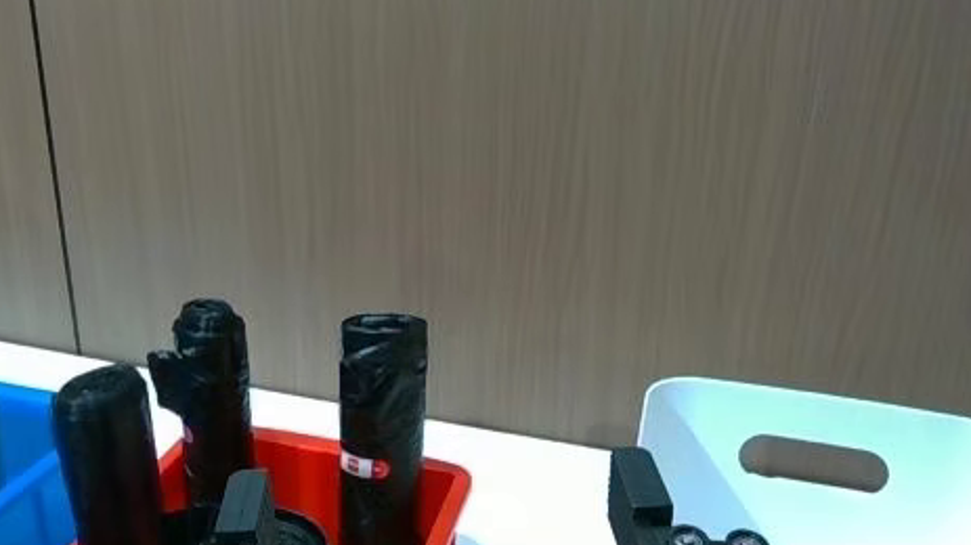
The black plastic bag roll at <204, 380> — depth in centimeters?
Roughly 44 cm

